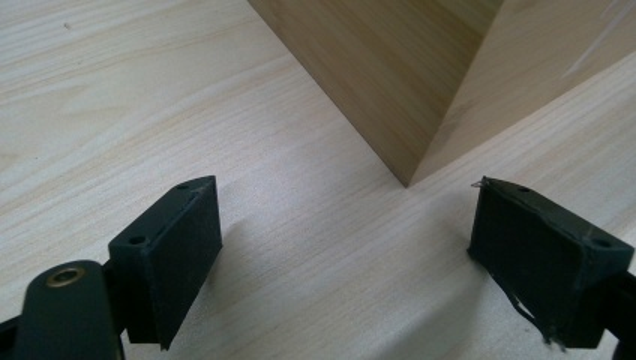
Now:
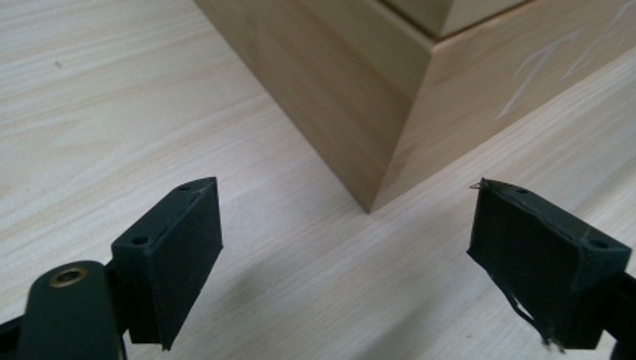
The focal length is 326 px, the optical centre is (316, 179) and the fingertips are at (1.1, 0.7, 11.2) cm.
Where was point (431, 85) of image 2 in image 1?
[506, 17]
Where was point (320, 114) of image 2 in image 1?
[353, 72]
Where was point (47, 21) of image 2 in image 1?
out of view
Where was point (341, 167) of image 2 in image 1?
[375, 133]
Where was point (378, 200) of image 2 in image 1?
[420, 170]
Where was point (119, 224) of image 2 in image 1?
[130, 195]
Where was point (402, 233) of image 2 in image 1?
[446, 209]
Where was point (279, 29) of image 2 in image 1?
out of view
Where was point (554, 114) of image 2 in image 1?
[629, 75]
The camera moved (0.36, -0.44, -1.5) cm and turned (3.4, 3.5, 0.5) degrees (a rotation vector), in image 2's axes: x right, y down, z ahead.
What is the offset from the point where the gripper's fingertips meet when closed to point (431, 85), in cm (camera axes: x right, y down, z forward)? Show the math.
Same point in image 1: (506, 17)
Lens distortion: small
Corrected for the turn = (506, 17) rotated by (-3.4, -3.5, -0.5) degrees = (474, 44)
Disparity in x = 474 - 431 = 43 px
Pixels from centre = 474 - 316 = 158 px
Depth = (focal length · move right - pixels from centre · move ahead) / disparity = (326 · 0.36 - 158 · (-1.5)) / 43 = (117.36 - (-237)) / 43 = 354.36 / 43 = 8.2 cm
Right of the camera = (x - centre x) · depth / focal length = (431 - 316) · 8.2 / 326 = 2.9 cm
Down from the camera = (y - centre y) · depth / focal length = (85 - 179) · 8.2 / 326 = -2.4 cm
Offset = (right, down, depth) - fingertips = (2.9, -2.4, 8.2) - (1.1, 0.7, 11.2) = (1.8, -3.1, -3.0) cm
Would closing now pinch that exact spot? no
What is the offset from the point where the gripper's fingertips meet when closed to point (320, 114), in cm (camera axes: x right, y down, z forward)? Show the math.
Same point in image 1: (353, 72)
Lens distortion: small
Corrected for the turn = (353, 72) rotated by (-3.4, -3.5, -0.5) degrees = (332, 93)
Disparity in y = 93 - 114 = -21 px
Pixels from centre = 93 - 179 = -86 px
Depth = (focal length · move down - pixels from centre · move ahead) / disparity = (326 · (-0.44) - (-86) · (-1.5)) / (-21) = (-143.44 - 129) / (-21) = -272.44 / (-21) = 13.0 cm
Right of the camera = (x - centre x) · depth / focal length = (320 - 316) · 13.0 / 326 = 0.2 cm
Down from the camera = (y - centre y) · depth / focal length = (114 - 179) · 13.0 / 326 = -2.6 cm
Offset = (right, down, depth) - fingertips = (0.2, -2.6, 13.0) - (1.1, 0.7, 11.2) = (-0.9, -3.3, 1.8) cm
Would closing now pinch that exact spot? no
